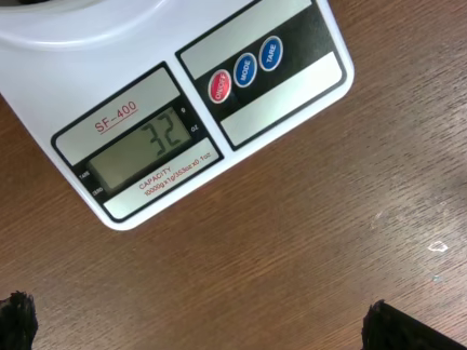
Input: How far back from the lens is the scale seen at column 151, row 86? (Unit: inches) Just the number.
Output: 6.6
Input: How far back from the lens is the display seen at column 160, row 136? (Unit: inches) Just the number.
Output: 6.9
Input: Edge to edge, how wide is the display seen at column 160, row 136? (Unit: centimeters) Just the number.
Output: 1.9
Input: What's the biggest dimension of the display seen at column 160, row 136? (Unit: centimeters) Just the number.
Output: 5.1
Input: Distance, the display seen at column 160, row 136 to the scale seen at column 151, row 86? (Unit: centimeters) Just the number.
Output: 2.4
